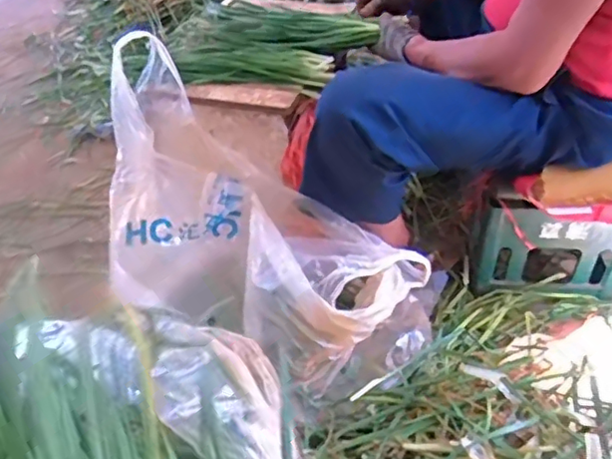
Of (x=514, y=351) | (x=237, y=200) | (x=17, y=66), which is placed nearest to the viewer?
(x=514, y=351)

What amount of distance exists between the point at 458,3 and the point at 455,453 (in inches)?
34.39

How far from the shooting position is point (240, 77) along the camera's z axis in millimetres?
1118

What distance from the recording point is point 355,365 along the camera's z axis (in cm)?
100.4

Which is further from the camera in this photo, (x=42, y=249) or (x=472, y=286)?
(x=42, y=249)

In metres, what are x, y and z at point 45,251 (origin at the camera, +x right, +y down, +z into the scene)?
(-0.600, 0.052, 1.358)

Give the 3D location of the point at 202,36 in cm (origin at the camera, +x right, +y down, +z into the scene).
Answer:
(-22.8, -42.7, 130.5)

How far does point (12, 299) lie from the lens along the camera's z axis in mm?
1246

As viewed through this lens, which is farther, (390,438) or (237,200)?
(237,200)

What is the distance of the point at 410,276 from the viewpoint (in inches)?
40.24

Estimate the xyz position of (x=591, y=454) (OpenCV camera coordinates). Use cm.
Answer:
(30.8, 24.2, 63.6)

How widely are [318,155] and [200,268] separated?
0.988 ft

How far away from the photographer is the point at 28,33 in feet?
7.47

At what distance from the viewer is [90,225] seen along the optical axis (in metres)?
1.42

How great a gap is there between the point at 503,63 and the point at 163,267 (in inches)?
25.66

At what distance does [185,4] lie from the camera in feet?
6.61

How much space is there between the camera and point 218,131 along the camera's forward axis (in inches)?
46.31

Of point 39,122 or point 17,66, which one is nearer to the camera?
point 39,122

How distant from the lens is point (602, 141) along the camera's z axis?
933mm

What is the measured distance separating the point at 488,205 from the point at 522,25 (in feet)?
1.11

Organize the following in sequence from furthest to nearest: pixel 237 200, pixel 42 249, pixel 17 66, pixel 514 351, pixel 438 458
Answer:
pixel 17 66 > pixel 42 249 > pixel 237 200 > pixel 514 351 > pixel 438 458

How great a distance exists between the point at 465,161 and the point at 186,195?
499 mm

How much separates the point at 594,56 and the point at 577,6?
9.1 centimetres
